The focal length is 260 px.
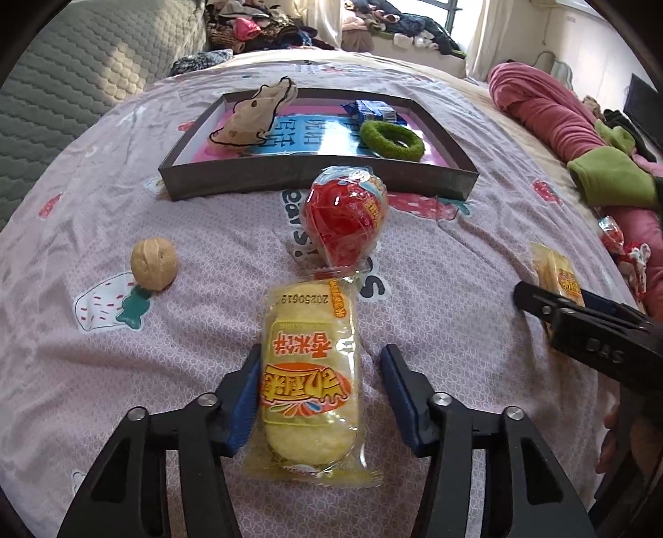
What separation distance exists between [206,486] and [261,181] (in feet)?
0.694

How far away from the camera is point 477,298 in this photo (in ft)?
0.477

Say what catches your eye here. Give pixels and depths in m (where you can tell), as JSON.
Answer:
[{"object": "red wrapped toy egg", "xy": [344, 215], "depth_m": 0.128}, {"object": "shallow dark box", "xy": [286, 173], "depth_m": 0.197}, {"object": "blue packet", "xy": [373, 110], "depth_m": 0.273}, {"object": "yellow rice-cracker packet", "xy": [310, 373], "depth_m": 0.091}, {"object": "walnut", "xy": [153, 263], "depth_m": 0.127}, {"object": "grey quilted headboard", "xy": [61, 83]}]

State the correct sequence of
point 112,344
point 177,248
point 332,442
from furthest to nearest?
1. point 177,248
2. point 112,344
3. point 332,442

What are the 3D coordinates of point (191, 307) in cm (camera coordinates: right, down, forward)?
(-7.9, 1.4, 13.4)

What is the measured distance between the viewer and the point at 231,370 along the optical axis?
115 mm

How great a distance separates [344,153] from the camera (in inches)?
9.60

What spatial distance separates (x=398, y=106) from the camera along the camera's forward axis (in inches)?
12.92

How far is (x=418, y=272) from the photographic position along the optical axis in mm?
157

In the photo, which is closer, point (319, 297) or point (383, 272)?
point (319, 297)

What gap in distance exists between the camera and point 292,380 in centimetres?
8.9

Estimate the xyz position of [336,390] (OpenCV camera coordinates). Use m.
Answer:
(0.003, 0.039, 0.089)

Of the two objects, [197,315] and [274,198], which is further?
[274,198]

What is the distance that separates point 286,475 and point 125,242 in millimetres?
204

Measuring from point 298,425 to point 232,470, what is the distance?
4.7 centimetres

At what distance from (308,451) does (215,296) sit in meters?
0.101

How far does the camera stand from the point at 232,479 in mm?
83

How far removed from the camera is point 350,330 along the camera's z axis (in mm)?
104
